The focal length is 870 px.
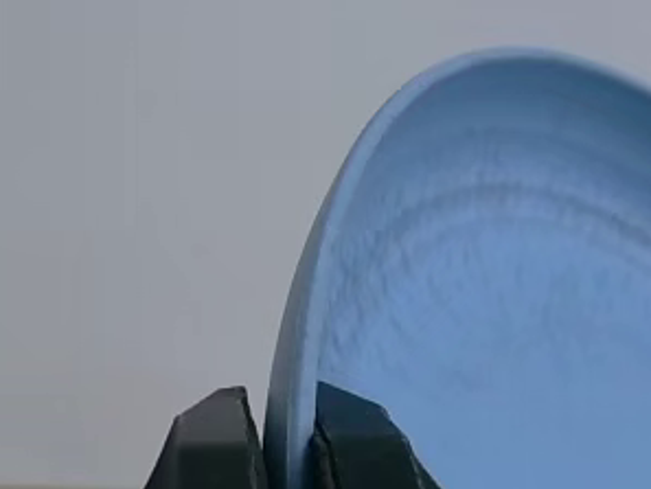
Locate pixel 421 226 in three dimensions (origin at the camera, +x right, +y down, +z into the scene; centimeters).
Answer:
(1.6, -0.3, 15.3)

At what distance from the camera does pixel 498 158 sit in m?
0.173

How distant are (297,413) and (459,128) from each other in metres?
0.092

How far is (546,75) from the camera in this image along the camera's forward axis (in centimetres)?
17.8

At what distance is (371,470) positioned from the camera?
0.075 metres

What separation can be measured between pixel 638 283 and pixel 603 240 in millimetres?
13

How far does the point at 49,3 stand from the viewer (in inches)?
20.75

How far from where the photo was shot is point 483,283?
6.37 inches

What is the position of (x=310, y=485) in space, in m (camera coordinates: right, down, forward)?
(-0.001, 0.022, 0.079)

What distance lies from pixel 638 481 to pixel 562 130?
0.070 m

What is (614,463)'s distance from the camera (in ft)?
0.543

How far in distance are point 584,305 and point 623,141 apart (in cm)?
3.8

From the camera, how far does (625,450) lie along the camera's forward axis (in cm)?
16.9

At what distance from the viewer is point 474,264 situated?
0.530ft

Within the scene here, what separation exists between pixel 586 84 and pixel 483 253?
1.75 inches

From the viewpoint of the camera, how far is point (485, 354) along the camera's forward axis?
15.4 centimetres

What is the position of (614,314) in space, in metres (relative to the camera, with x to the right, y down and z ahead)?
(0.058, 0.015, 0.187)
